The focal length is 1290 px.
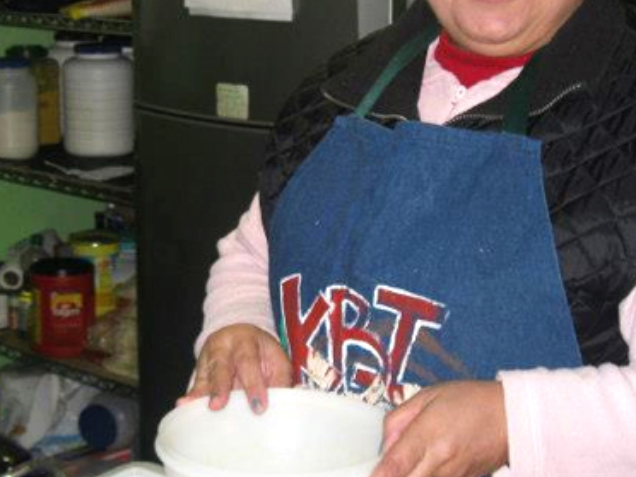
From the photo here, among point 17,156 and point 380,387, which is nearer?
point 380,387

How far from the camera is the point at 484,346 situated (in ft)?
4.07

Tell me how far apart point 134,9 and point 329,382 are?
1815 millimetres

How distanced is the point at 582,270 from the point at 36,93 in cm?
261

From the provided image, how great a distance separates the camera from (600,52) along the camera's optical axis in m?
1.26

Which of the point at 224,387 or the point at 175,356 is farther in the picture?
the point at 175,356

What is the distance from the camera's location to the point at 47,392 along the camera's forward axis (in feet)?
12.2

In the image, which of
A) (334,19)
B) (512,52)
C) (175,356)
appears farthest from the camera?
(175,356)

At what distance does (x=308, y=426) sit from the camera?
121 cm

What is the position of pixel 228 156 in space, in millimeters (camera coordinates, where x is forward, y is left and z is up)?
(2813, 197, 180)

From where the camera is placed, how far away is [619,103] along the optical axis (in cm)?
122

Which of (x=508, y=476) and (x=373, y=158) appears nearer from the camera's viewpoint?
(x=508, y=476)

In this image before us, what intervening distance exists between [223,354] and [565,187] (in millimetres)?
387

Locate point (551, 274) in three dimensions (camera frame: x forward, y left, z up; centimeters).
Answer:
(120, -22, -3)

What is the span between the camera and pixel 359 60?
1.45 meters

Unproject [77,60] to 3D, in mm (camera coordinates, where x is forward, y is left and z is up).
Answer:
(3351, 631, 467)

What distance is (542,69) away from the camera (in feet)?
4.19

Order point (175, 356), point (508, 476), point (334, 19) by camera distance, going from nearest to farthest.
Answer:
point (508, 476), point (334, 19), point (175, 356)

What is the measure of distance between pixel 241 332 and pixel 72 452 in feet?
7.82

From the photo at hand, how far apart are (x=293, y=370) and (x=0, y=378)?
254 centimetres

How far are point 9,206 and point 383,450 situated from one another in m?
3.04

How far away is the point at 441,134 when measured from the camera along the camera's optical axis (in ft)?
4.24

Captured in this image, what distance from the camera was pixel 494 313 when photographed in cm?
123
